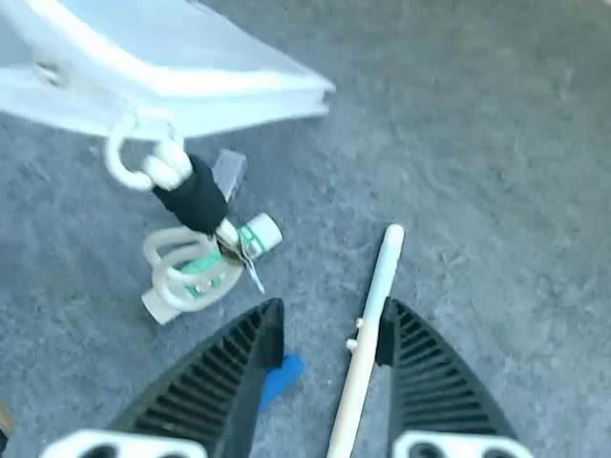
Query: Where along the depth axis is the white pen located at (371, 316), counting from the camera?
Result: ~9.6 inches.
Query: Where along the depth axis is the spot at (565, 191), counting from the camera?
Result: ~11.7 inches.
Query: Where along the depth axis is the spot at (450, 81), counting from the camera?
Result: ~12.6 inches.
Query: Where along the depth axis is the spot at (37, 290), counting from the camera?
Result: ~9.4 inches.
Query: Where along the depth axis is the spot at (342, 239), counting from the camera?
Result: ~10.5 inches.
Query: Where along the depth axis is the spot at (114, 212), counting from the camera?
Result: ~10.2 inches.
